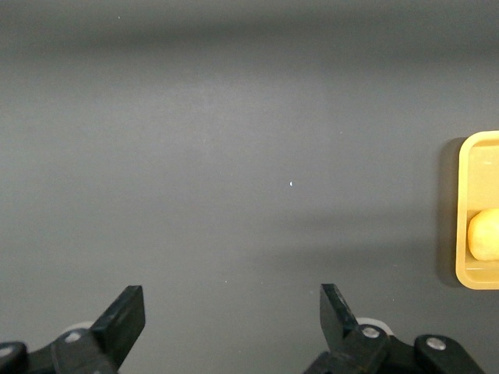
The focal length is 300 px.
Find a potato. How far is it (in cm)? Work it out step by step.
Location: (484, 225)
Edge pixels: (483, 210), (483, 260)
Apparent size = 260 - 210 = 50 px
True size ≈ 8.0 cm
Distance from the camera = focal length × true size / apparent size = 300 × 8.0 / 50 = 48.0 cm
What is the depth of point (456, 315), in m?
0.54
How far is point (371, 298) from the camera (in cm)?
55.0
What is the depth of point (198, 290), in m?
0.57
